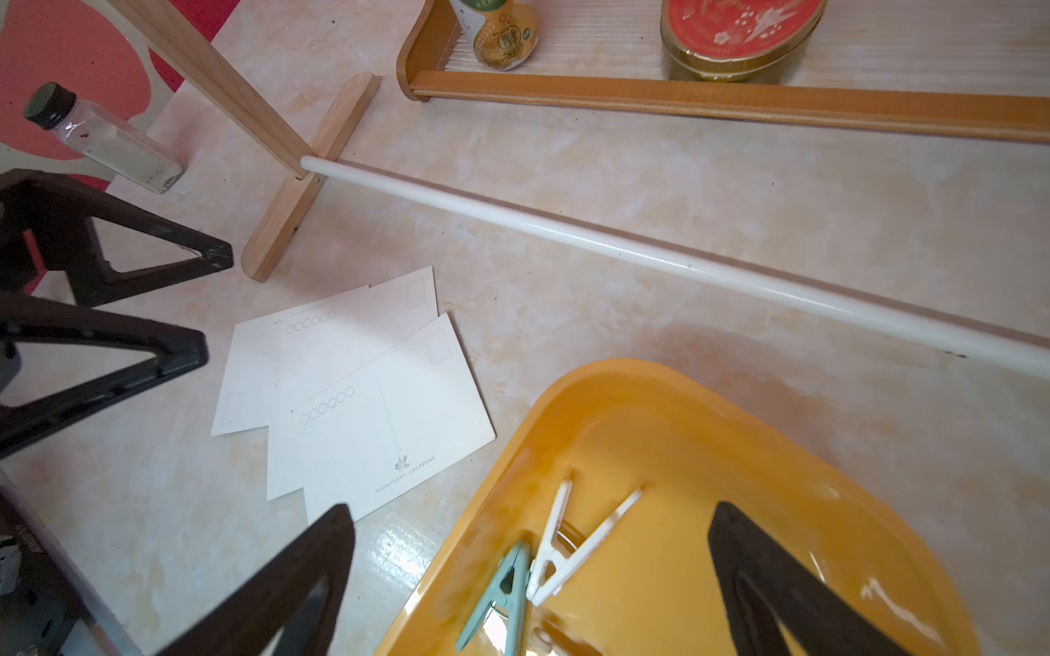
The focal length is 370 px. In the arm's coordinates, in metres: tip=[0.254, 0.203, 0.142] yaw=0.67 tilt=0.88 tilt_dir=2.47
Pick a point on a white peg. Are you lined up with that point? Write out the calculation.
White peg: pixel (548, 539)
Where the gripper would land if lowered vertically: (588, 499)
Error right in the picture ≈ -0.021 m
Error up in the picture ≈ -0.019 m
Picture right, in the arm's axes = (cos(yaw), sin(yaw)) = (cos(0.67), sin(0.67)) = (0.784, 0.621)
Picture up, in the arm's axes = (-sin(yaw), cos(yaw)) = (-0.621, 0.784)
Move = error right · picture right + error up · picture up = -0.021 · (0.784, 0.621) + (-0.019) · (-0.621, 0.784) = (-0.005, -0.028) m
New position = tip + move = (0.254, 0.203) + (-0.005, -0.028) = (0.249, 0.175) m
Length of the move = √((-0.005)² + (-0.028)²) = 0.028 m
Lined up (within 0.02 m)? 0.028 ≥ 0.02, so no
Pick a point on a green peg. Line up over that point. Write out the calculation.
Green peg: pixel (506, 591)
Where the gripper would land if lowered vertically: (588, 499)
Error right in the picture ≈ -0.045 m
Error up in the picture ≈ -0.042 m
Picture right, in the arm's axes = (cos(yaw), sin(yaw)) = (cos(0.67), sin(0.67)) = (0.784, 0.621)
Picture up, in the arm's axes = (-sin(yaw), cos(yaw)) = (-0.621, 0.784)
Move = error right · picture right + error up · picture up = -0.045 · (0.784, 0.621) + (-0.042) · (-0.621, 0.784) = (-0.009, -0.061) m
New position = tip + move = (0.254, 0.203) + (-0.009, -0.061) = (0.245, 0.142) m
Length of the move = √((-0.009)² + (-0.061)²) = 0.062 m
Lined up already (within 0.02 m)? 0.062 ≥ 0.02, so no
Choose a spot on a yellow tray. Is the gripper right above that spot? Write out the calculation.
Yellow tray: pixel (739, 432)
Where the gripper would land if lowered vertically: (588, 499)
Error right in the picture ≈ 0.070 m
Error up in the picture ≈ 0.027 m
Picture right, in the arm's axes = (cos(yaw), sin(yaw)) = (cos(0.67), sin(0.67)) = (0.784, 0.621)
Picture up, in the arm's axes = (-sin(yaw), cos(yaw)) = (-0.621, 0.784)
Move = error right · picture right + error up · picture up = 0.070 · (0.784, 0.621) + 0.027 · (-0.621, 0.784) = (0.038, 0.065) m
New position = tip + move = (0.254, 0.203) + (0.038, 0.065) = (0.292, 0.268) m
Length of the move = √(0.038² + 0.065²) = 0.075 m
Lined up (within 0.02 m)? 0.075 ≥ 0.02, so no
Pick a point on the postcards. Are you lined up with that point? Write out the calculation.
Postcards: pixel (364, 386)
Where the gripper would land if lowered vertically: (588, 499)
Error right in the picture ≈ -0.165 m
Error up in the picture ≈ 0.069 m
Picture right, in the arm's axes = (cos(yaw), sin(yaw)) = (cos(0.67), sin(0.67)) = (0.784, 0.621)
Picture up, in the arm's axes = (-sin(yaw), cos(yaw)) = (-0.621, 0.784)
Move = error right · picture right + error up · picture up = -0.165 · (0.784, 0.621) + 0.069 · (-0.621, 0.784) = (-0.172, -0.048) m
New position = tip + move = (0.254, 0.203) + (-0.172, -0.048) = (0.082, 0.155) m
Length of the move = √((-0.172)² + (-0.048)²) = 0.179 m
Lined up (within 0.02 m)? 0.179 ≥ 0.02, so no
